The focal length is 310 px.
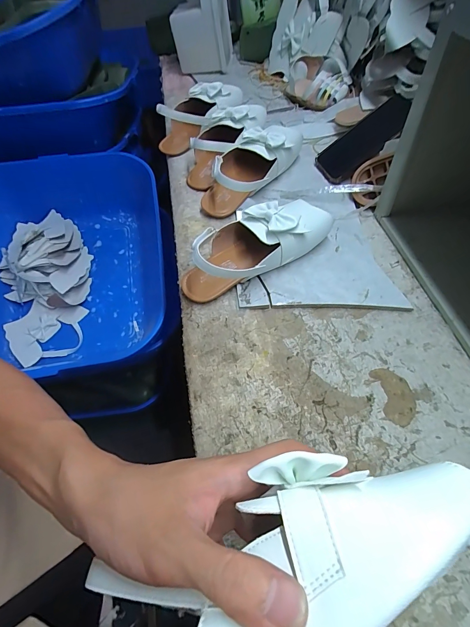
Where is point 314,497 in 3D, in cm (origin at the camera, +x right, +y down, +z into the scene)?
(3.9, 9.0, 15.4)

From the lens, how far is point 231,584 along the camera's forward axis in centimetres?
12.8

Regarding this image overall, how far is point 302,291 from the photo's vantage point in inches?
15.64

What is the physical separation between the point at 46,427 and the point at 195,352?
0.173m

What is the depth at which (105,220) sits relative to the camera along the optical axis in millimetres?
940

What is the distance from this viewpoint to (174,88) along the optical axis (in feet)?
2.457

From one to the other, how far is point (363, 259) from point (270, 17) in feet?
2.214

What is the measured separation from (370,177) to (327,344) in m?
0.269

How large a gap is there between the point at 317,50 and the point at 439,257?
49.7 cm

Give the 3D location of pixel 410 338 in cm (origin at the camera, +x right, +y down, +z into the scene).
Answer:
(19.9, 2.9, 35.7)

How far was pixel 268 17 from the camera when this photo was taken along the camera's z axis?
715 millimetres

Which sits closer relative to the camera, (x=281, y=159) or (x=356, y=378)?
(x=356, y=378)

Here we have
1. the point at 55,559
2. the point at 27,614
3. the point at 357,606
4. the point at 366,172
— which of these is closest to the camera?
the point at 357,606

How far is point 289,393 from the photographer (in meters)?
0.333

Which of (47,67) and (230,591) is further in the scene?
(47,67)

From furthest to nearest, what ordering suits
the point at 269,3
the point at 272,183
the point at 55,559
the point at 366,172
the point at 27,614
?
1. the point at 269,3
2. the point at 272,183
3. the point at 366,172
4. the point at 55,559
5. the point at 27,614

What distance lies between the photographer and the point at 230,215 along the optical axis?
48.3 centimetres

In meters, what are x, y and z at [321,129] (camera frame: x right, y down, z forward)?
(0.157, -0.335, 0.571)

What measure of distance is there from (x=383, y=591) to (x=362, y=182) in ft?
1.543

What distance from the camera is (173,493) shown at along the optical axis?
0.168 metres

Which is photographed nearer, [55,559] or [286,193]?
[55,559]

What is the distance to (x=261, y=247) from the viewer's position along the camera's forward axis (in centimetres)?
43.3

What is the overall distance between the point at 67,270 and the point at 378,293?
2.502 ft
